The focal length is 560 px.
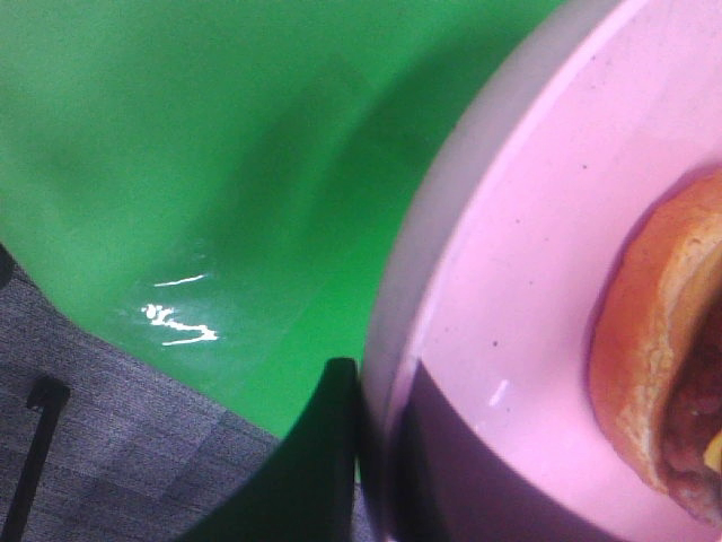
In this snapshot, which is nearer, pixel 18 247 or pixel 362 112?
pixel 18 247

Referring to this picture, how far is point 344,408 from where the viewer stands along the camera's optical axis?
0.095m

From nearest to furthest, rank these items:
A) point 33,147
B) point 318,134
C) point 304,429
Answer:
point 304,429 → point 33,147 → point 318,134

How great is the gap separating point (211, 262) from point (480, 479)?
0.138 meters

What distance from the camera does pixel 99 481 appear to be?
96.1 centimetres

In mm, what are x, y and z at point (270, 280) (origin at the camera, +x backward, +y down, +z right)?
(-206, 11, -33)

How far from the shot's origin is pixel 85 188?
0.168 metres

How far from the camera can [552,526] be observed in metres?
0.065

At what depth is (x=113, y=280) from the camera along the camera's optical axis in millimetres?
181

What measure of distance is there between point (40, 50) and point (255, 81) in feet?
0.194

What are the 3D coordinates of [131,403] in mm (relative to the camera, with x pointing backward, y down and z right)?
(-928, 249, -376)

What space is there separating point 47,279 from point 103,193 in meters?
0.031

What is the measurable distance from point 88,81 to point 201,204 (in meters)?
0.048

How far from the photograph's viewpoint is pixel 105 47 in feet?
0.522

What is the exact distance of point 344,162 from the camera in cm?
20.4

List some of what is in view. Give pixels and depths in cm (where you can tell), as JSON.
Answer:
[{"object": "burger", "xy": [659, 338], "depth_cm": 14.1}, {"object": "pink plate", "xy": [530, 260]}]

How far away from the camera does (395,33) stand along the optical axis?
0.644ft

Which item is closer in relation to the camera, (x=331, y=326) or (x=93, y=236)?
(x=93, y=236)
